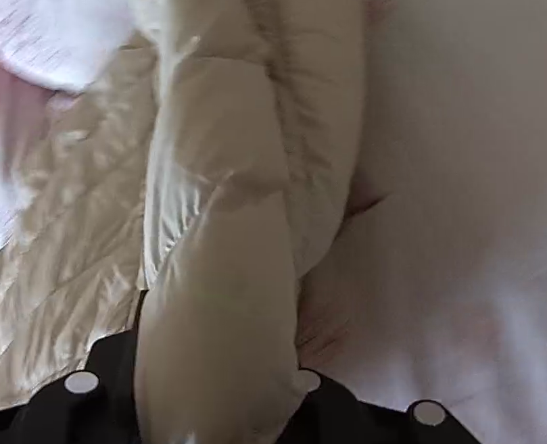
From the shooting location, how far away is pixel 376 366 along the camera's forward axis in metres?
0.114

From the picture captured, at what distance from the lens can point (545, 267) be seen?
0.276 ft

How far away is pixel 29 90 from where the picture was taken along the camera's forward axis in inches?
16.11

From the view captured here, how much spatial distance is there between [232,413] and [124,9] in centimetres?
33.9

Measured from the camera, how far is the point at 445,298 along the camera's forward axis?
103mm

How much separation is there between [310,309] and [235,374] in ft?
0.224

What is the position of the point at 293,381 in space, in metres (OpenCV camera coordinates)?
(0.005, 0.033, 0.081)

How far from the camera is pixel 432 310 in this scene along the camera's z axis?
0.106 m

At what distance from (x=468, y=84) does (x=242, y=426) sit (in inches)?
4.28

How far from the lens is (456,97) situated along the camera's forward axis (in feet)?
0.372

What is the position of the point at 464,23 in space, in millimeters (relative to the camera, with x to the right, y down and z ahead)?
(65, -62, 114)

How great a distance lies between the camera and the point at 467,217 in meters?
0.103

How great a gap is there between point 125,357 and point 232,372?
2.7cm

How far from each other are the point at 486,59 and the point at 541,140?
3.2 cm

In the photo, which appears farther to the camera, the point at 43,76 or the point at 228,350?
the point at 43,76

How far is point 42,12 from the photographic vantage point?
29.2 cm

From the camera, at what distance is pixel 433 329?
104 mm

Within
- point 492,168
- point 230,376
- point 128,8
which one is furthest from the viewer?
point 128,8

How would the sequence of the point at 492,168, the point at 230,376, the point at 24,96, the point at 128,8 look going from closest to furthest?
the point at 230,376
the point at 492,168
the point at 128,8
the point at 24,96

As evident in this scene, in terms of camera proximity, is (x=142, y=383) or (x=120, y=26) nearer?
(x=142, y=383)

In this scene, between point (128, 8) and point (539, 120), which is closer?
point (539, 120)

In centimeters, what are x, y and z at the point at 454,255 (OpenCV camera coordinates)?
(4.9, 0.9, 10.4)

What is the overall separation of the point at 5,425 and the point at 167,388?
3.7 centimetres
